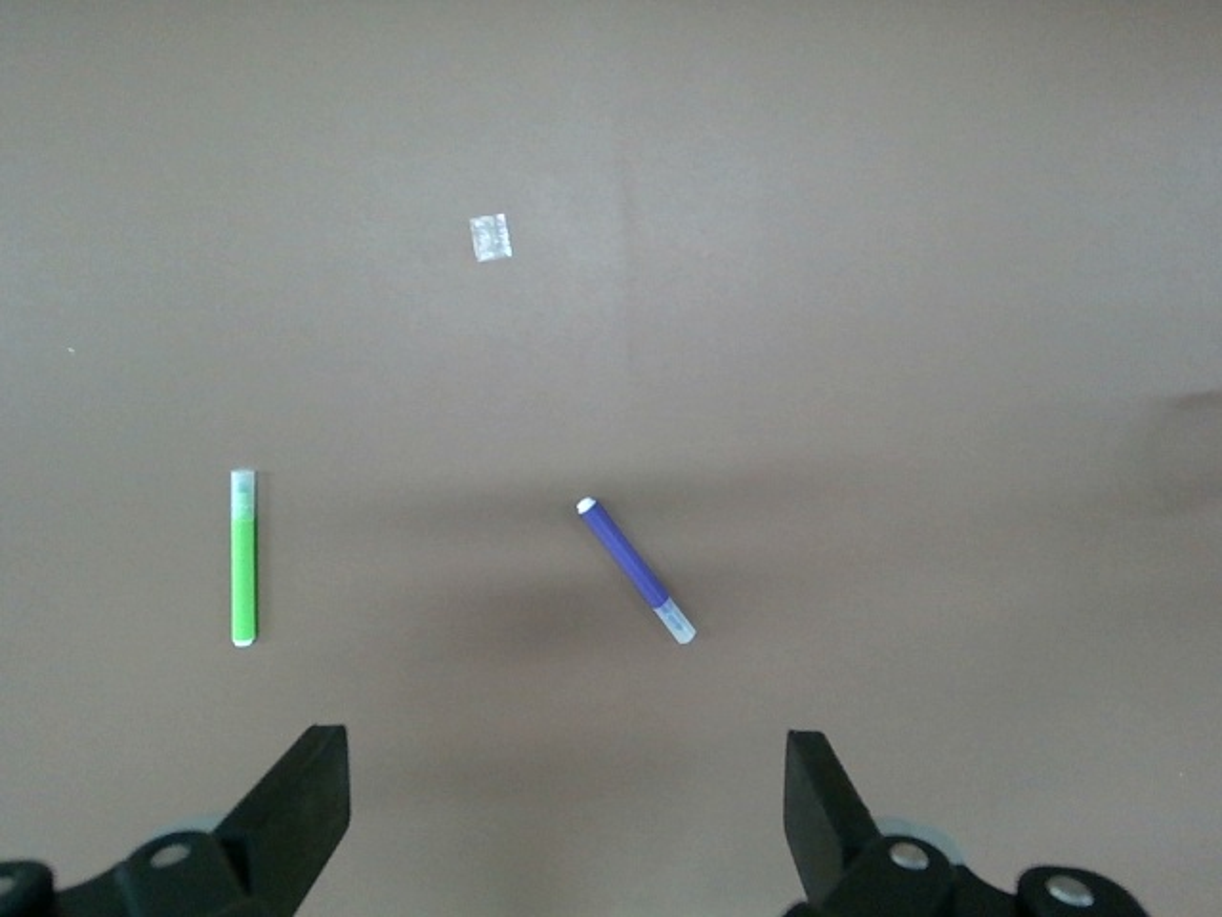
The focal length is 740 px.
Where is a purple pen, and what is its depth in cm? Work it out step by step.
Position in the image: (592, 511)
Opposite edges: (582, 499), (690, 640)
Span in pixels = √((690 − 582)² + (640 − 499)²) = 178 px
Actual span ≈ 13.6 cm
Depth = focal length × actual span / span in pixels = 740 × 13.6 / 178 = 56.5 cm
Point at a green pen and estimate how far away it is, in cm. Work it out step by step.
Position in the image: (243, 616)
Opposite edges: (244, 469), (244, 646)
Span in pixels = 646 − 469 = 177 px
Actual span ≈ 13.4 cm
Depth = focal length × actual span / span in pixels = 740 × 13.4 / 177 = 56.0 cm
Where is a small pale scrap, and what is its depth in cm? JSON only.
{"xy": [489, 230], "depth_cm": 51.5}
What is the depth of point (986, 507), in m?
0.553
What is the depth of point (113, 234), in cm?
51.1
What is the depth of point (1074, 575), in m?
0.562
